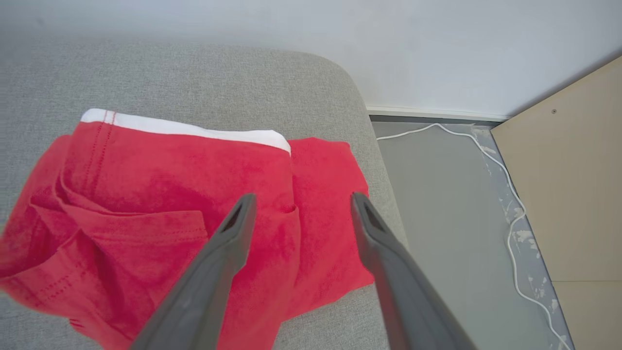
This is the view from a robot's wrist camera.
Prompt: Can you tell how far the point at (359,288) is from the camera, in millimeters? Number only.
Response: 251

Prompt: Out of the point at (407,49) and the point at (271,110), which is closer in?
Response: point at (271,110)

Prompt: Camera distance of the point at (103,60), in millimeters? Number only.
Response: 249

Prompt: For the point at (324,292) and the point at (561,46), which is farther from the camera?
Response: point at (561,46)

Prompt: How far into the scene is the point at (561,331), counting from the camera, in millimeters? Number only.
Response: 633

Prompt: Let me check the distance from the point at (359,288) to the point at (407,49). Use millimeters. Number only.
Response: 476

